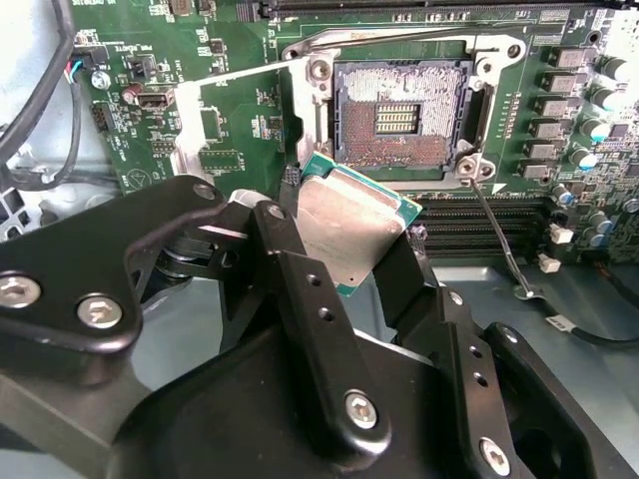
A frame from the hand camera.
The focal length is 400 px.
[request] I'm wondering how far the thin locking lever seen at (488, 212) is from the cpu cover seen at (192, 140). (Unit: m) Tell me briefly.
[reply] Around 0.137 m.
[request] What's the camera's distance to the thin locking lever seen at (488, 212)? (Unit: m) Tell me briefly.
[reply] About 0.188 m.
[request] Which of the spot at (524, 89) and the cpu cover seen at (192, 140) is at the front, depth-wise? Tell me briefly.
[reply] The cpu cover seen at (192, 140) is closer.
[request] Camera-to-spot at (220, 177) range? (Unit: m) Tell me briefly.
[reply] It's roughly 0.205 m from the lens.
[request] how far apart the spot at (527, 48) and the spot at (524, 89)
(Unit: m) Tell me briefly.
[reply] It comes to 0.017 m.
